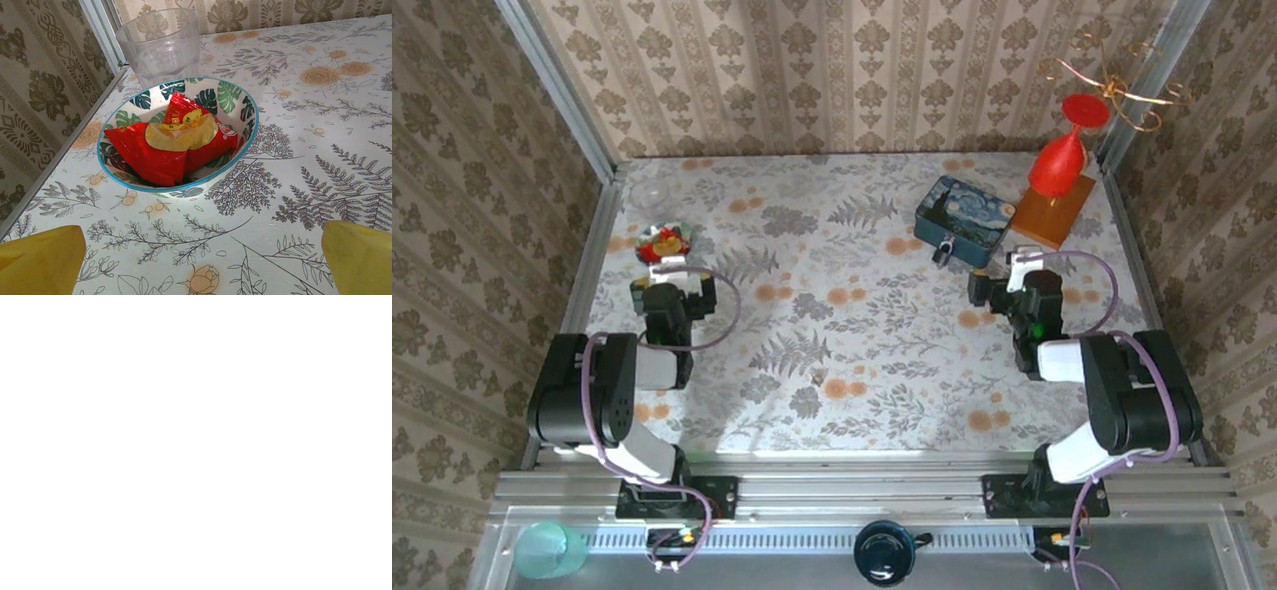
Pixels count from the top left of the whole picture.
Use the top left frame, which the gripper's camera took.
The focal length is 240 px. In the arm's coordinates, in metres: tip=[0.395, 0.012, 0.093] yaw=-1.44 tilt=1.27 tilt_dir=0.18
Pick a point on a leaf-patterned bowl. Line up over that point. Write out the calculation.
Leaf-patterned bowl: at (251, 120)
Going straight down, the gripper lands at: (223, 293)
Error right in the image ≈ 0.033 m
Error up in the image ≈ 0.091 m
Image right, in the arm's axes = (cos(yaw), sin(yaw)) = (cos(-1.44), sin(-1.44)) = (0.130, -0.991)
Image up, in the arm's axes = (-sin(yaw), cos(yaw)) = (0.991, 0.130)
Move = error right * image right + error up * image up = 0.033 * (0.130, -0.991) + 0.091 * (0.991, 0.130) = (0.094, -0.021) m
Goal = tip + move = (0.395, 0.012) + (0.094, -0.021) = (0.489, -0.009) m
Length of the move = sqrt(0.094^2 + (-0.021)^2) = 0.096 m
Lined up before moving (within 0.02 m)? 0.096 >= 0.02, so no
